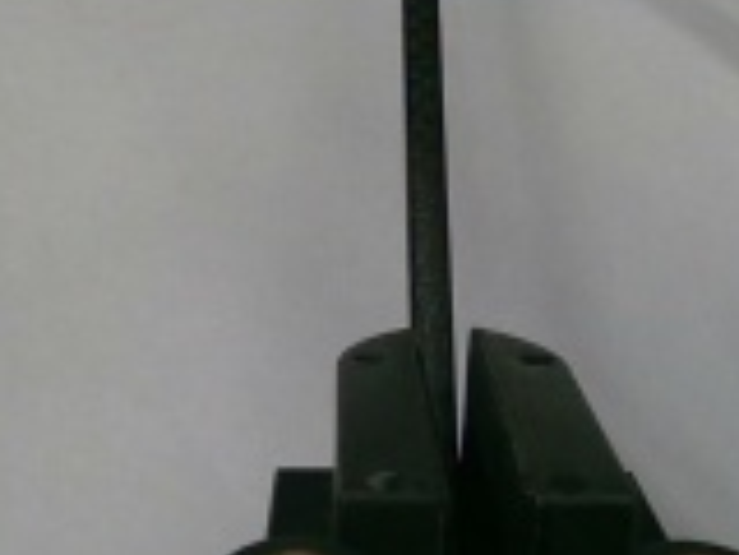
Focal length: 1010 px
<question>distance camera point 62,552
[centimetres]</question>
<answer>14.4</answer>
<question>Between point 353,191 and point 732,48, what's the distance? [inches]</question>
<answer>3.0</answer>
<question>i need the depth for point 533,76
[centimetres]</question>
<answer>18.7</answer>
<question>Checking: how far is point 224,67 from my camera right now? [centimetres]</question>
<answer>19.2</answer>
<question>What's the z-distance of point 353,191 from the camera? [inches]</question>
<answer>6.9</answer>
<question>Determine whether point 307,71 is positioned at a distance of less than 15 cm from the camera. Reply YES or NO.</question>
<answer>NO</answer>
